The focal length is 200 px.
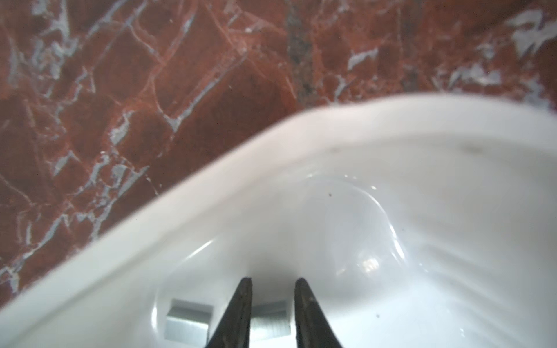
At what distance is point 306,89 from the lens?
0.09 meters

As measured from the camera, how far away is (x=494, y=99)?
0.292 ft

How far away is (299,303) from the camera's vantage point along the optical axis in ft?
0.25

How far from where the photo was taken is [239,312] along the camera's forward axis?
70 millimetres

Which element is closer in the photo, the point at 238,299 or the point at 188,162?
the point at 238,299

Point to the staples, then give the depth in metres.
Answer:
(270, 323), 0.097 metres

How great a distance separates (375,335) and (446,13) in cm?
14.3

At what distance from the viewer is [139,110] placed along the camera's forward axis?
9.6cm

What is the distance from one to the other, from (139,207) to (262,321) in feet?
0.27

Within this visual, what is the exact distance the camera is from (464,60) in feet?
0.29

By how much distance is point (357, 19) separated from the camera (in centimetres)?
8.9

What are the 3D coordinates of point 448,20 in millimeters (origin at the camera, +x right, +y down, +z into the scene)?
(79, -65, 87)

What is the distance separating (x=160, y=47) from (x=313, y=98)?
76 millimetres

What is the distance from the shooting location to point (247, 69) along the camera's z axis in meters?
0.09

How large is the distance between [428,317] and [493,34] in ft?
0.41

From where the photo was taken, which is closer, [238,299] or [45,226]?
[238,299]

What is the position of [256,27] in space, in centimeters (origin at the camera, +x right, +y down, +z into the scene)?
(-0.7, -6.4, 9.0)

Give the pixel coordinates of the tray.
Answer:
(180,204)
